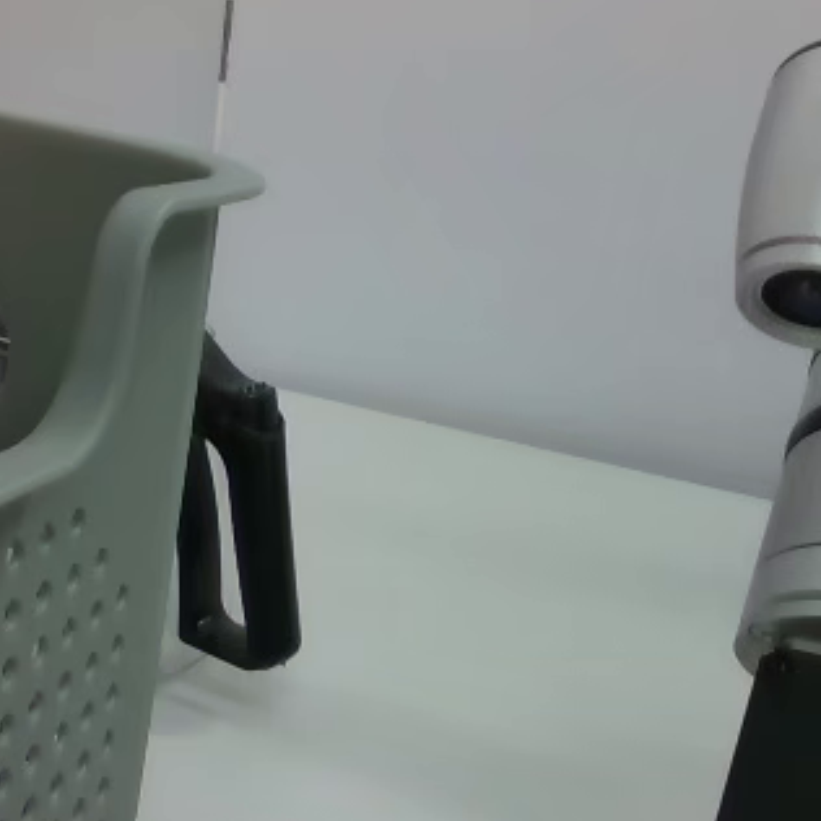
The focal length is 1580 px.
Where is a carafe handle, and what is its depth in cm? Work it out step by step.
Position in the image: (248, 541)
Endpoints: (231, 364), (241, 668)
Apparent span = √((241 - 231)² + (668 - 364)²) = 304 px
Physical span ≈ 9.8 cm
Depth = focal length · physical span / apparent span = 1580 · 9.8 / 304 = 50.9 cm
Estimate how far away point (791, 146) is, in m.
0.265
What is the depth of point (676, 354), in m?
0.854
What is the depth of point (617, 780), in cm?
51.2
